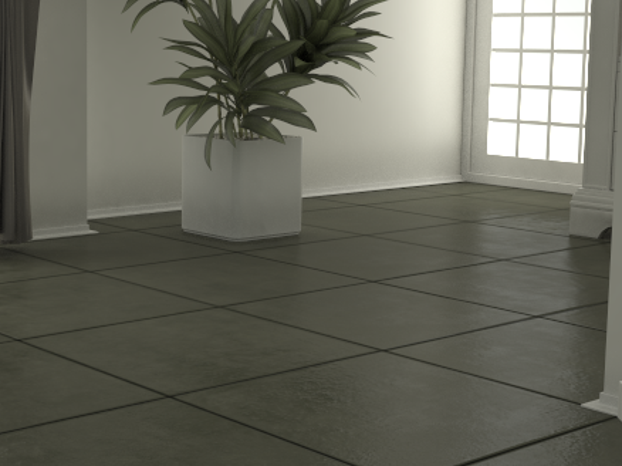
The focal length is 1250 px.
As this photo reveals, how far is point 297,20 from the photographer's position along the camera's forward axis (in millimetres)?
4425

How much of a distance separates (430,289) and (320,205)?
70.4 inches

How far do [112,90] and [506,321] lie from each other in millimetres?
2193

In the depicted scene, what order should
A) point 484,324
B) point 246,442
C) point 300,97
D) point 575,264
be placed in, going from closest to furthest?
point 246,442, point 484,324, point 575,264, point 300,97

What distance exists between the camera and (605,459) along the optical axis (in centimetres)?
220

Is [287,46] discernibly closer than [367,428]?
No

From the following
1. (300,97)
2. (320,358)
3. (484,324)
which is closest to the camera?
(320,358)

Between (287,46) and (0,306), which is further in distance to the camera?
(287,46)

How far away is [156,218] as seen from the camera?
16.1 ft

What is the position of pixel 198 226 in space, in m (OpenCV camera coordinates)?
(-0.41, -0.02, 4.50)

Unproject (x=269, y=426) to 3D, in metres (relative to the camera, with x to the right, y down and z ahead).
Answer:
(-0.08, 0.36, 2.32)

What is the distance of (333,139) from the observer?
573 centimetres

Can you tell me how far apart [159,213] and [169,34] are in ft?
2.37

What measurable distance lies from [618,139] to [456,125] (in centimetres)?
390

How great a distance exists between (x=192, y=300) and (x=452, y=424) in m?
1.18

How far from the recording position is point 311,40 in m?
4.46

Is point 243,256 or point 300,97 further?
point 300,97

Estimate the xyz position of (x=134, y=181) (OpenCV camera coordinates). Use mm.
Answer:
(-708, -207, 4981)

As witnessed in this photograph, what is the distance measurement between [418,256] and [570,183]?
1.97m

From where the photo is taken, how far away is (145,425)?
2.30 meters

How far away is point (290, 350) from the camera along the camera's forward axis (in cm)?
288

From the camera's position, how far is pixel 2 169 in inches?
151

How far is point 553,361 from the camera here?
9.37 feet
